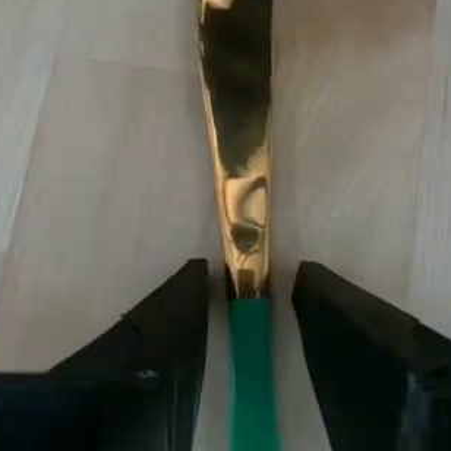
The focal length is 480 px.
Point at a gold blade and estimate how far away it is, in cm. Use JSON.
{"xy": [251, 148], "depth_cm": 10.4}
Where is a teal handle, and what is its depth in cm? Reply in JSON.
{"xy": [254, 416], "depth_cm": 10.0}
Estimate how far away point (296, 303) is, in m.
0.107
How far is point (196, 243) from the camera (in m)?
0.114
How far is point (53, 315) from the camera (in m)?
0.113
